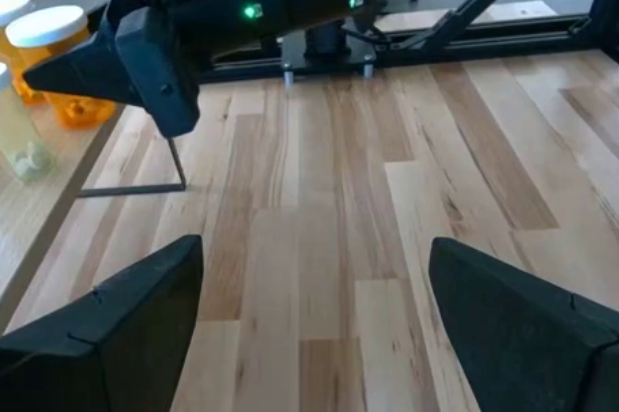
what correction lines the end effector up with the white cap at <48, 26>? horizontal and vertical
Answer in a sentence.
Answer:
The horizontal and vertical correction to target the white cap at <48, 26> is 14.4cm to the left and 5.3cm up.
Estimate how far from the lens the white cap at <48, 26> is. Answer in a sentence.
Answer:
From the viewpoint of this photo, the white cap at <48, 26> is 24.5cm away.
